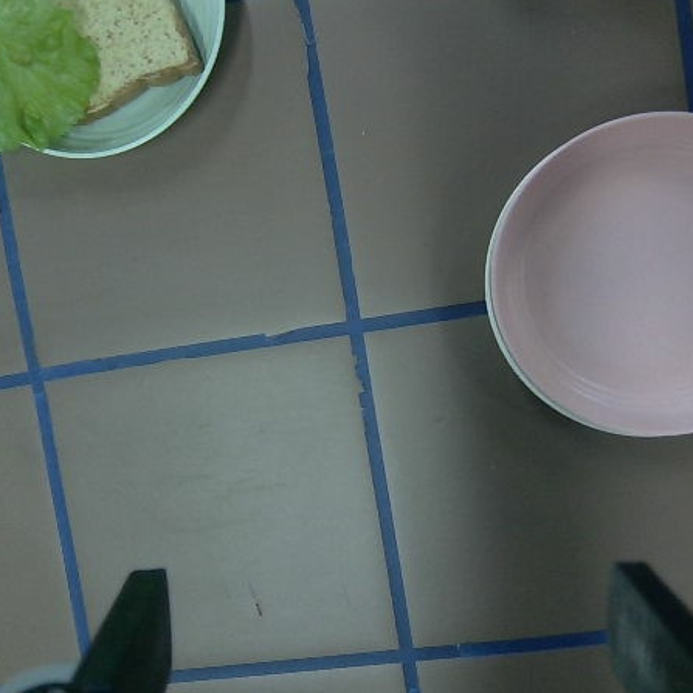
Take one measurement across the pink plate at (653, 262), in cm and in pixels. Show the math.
Real span ≈ 20.3 cm
Opposite edges: (652, 113), (652, 434)
Span in the image = 434 - 113 = 321 px
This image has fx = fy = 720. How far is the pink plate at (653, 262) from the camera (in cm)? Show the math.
Distance = focal length × real span / span in the image = 720 × 20.3 / 321 = 45.5 cm
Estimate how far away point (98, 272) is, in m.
0.526
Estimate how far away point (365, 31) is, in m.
0.492
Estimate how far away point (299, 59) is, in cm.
49.8
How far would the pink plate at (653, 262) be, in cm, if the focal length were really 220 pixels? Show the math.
Distance = focal length × real span / span in the image = 220 × 20.3 / 321 = 13.9 cm
